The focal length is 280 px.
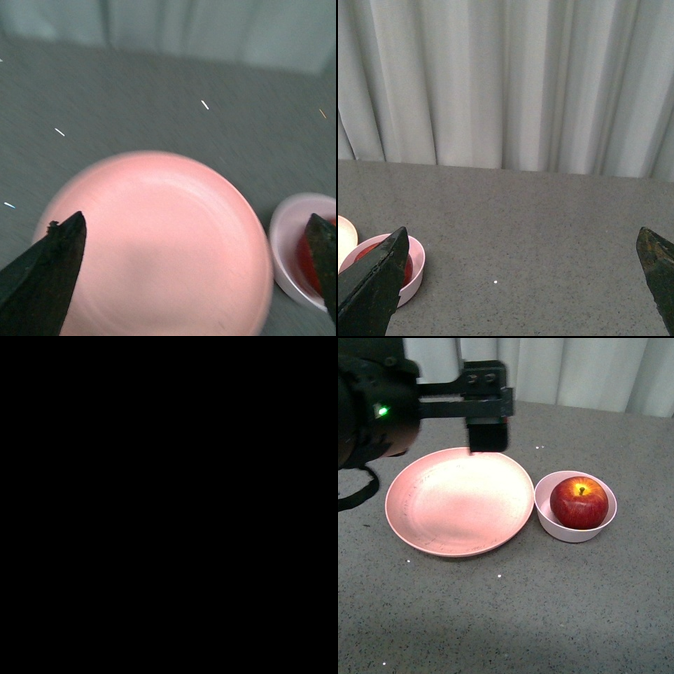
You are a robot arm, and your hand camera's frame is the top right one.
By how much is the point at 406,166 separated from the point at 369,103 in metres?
0.178

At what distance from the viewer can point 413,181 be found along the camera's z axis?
0.661 meters

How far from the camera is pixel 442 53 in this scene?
0.593 meters

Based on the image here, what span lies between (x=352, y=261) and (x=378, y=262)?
15.77 inches

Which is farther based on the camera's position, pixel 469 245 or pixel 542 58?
pixel 542 58

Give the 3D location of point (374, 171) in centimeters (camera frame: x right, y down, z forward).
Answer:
(-33.6, 1.0, 69.7)

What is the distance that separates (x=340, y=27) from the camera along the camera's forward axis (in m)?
0.557

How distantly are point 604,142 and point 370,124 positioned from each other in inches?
23.34

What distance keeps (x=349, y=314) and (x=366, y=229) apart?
0.514 metres

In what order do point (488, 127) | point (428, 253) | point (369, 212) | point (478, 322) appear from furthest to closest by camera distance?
point (488, 127)
point (369, 212)
point (428, 253)
point (478, 322)

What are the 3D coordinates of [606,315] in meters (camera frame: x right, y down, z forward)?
(0.136, 0.201, 0.379)

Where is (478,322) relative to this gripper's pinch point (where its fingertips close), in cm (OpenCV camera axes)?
(-4.0, 18.1, 26.4)

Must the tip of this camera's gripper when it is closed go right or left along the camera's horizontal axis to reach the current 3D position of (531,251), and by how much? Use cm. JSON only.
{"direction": "right", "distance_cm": 4.0}

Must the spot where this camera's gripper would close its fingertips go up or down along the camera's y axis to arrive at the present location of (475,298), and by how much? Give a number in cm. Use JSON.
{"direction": "down", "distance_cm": 16.4}

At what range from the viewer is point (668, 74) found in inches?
23.08

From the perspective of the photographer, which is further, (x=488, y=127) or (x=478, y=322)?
(x=488, y=127)

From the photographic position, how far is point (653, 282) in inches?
3.59

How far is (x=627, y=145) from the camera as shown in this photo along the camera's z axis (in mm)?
695

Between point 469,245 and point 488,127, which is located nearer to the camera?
point 469,245

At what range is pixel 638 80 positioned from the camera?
62.5 cm

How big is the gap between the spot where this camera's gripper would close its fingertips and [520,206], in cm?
49.2

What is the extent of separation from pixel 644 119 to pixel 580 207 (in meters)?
0.259

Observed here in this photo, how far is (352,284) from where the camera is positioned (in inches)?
2.67

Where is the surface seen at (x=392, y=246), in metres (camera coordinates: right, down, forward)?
(-0.035, 0.024, 0.083)

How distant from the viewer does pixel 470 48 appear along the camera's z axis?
57.1cm

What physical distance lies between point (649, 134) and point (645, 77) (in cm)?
12.9

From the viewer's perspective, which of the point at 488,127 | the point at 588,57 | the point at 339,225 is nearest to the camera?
the point at 339,225
